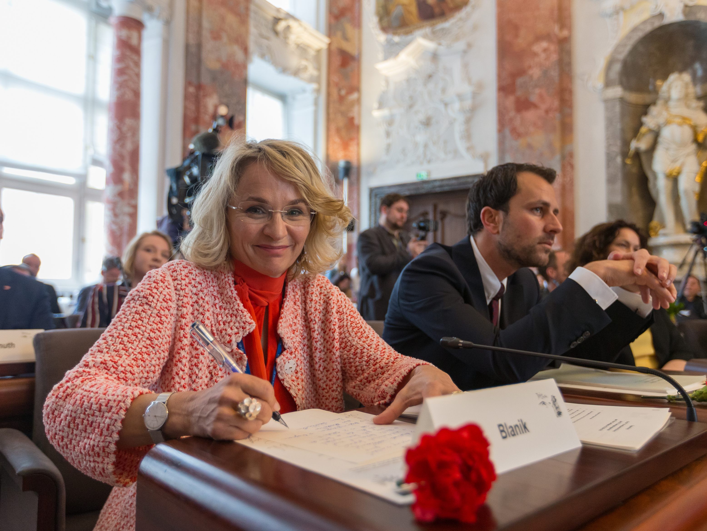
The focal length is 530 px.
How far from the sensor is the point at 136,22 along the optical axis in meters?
6.27

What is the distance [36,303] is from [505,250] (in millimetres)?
2248

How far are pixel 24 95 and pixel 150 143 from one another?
145cm

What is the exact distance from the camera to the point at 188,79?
6781 mm

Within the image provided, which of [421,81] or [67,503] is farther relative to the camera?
[421,81]

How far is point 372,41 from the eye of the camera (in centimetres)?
942

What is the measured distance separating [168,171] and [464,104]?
18.9 ft

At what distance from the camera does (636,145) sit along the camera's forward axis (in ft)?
22.9

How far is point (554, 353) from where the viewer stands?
1.41m

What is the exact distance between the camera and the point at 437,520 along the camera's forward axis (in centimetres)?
48

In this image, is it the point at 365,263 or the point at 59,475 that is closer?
the point at 59,475

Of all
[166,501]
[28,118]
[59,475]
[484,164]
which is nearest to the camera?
[166,501]

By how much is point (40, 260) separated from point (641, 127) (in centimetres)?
723

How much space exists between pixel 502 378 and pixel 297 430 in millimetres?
762

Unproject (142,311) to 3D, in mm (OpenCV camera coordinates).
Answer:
(-423, 93, 1066)

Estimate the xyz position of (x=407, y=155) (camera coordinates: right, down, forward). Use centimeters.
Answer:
(90, -184, 889)

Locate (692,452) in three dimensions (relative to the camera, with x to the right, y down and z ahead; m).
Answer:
(0.50, 0.28, 0.79)

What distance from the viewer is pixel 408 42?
29.0ft

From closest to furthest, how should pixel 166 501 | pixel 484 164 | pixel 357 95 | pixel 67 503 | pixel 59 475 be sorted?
pixel 166 501 → pixel 59 475 → pixel 67 503 → pixel 484 164 → pixel 357 95

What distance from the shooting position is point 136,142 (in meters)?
6.17

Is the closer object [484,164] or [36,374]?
[36,374]

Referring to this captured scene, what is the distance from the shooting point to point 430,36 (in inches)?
340

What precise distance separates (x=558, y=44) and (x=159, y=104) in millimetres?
5373
